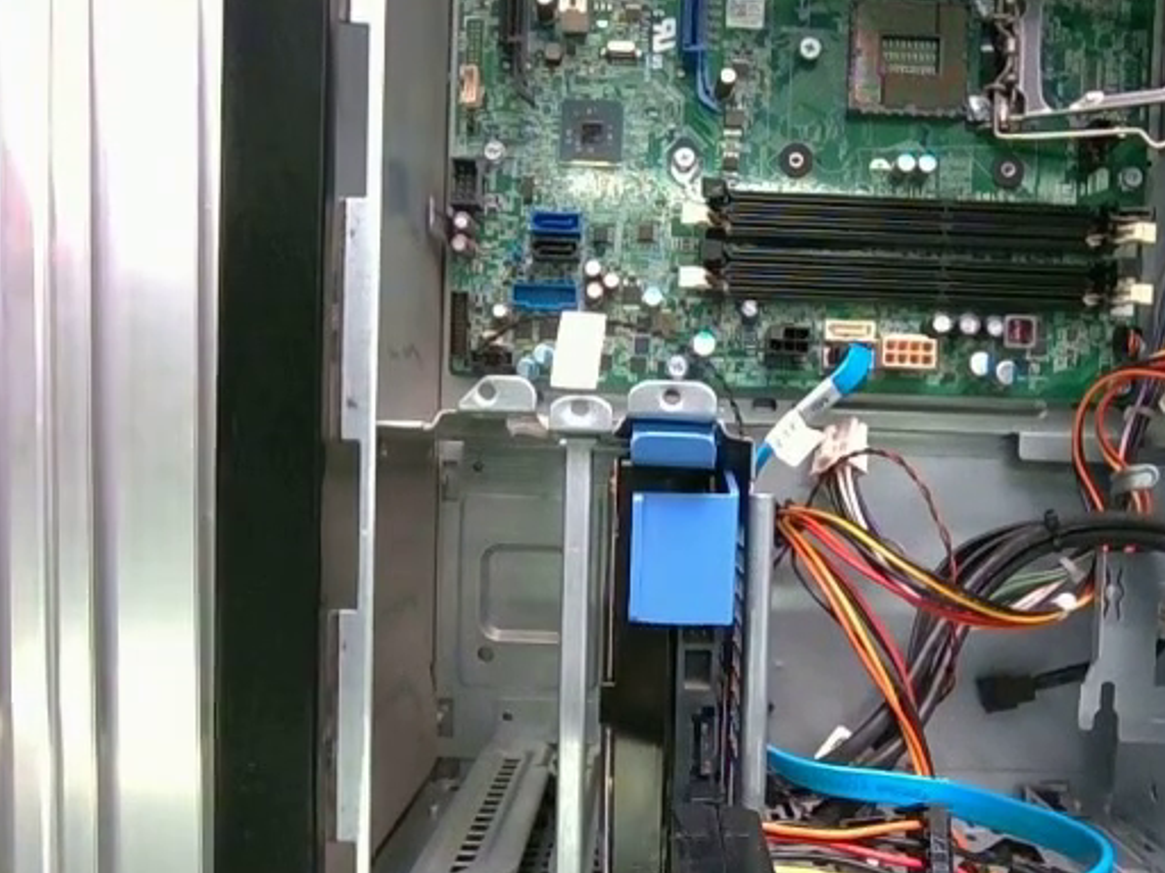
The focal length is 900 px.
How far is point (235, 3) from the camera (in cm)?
15.6
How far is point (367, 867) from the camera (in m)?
0.172
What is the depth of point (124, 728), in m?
0.338
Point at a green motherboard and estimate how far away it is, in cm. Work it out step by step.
Position in the image: (679, 107)
Edge pixels: (453, 154), (1145, 171)
Size in pixels = √((1145 − 453)² + (171 − 154)²) = 692 px
Actual size ≈ 24.2 cm
Depth = focal length × actual size ÷ size in pixels = 900 × 24.2 ÷ 692 = 31.5 cm
